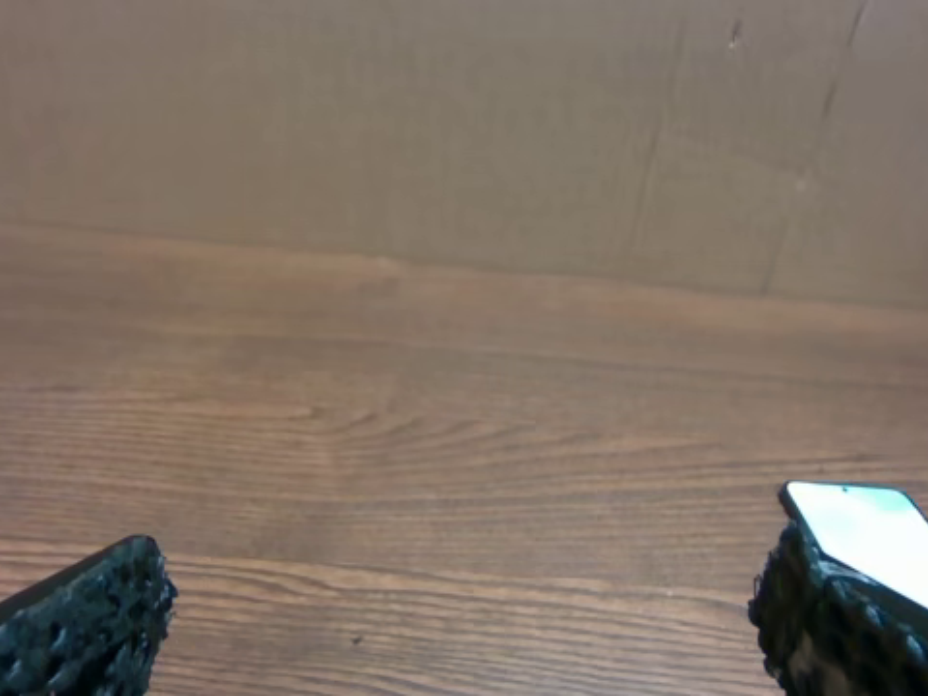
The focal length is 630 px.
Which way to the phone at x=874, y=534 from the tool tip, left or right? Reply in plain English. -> Right, that's it.
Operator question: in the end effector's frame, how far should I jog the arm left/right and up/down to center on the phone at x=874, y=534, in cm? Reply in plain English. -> Go 21.9 centimetres to the right and 16.9 centimetres down.
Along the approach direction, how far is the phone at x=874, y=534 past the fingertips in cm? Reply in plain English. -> Roughly 19.1 centimetres.
